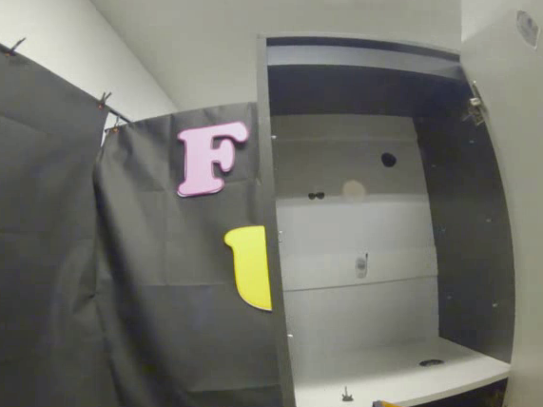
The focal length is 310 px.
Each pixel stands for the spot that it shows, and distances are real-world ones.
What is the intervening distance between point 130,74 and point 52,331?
7.359 feet

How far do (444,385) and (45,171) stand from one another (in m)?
1.27

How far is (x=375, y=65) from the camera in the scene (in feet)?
1.49

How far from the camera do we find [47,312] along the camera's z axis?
699 millimetres

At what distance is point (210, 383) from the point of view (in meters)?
0.83

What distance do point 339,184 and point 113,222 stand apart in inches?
31.89

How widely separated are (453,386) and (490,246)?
0.27 m

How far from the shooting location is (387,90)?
0.56 metres

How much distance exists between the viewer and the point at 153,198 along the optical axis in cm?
107.9

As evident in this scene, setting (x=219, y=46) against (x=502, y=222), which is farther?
(x=219, y=46)

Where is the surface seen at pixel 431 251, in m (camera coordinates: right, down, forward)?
(0.379, 0.119, 0.642)

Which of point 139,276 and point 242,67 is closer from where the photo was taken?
point 139,276

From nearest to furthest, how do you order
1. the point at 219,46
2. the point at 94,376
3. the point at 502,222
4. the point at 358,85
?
the point at 502,222 < the point at 358,85 < the point at 94,376 < the point at 219,46

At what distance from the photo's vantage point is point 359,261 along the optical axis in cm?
64.2

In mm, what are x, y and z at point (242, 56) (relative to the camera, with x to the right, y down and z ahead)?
(-259, -1394, 2249)

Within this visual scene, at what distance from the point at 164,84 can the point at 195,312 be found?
2494mm

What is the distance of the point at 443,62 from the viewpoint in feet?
1.50

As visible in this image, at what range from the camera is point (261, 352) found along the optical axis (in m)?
0.86

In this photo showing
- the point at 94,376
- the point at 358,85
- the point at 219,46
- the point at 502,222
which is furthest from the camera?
the point at 219,46

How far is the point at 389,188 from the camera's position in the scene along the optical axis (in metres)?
0.69

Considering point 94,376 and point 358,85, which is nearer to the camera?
point 358,85

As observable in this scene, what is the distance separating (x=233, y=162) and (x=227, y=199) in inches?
6.65

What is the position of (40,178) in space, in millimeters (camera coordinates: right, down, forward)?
(-797, -139, 830)
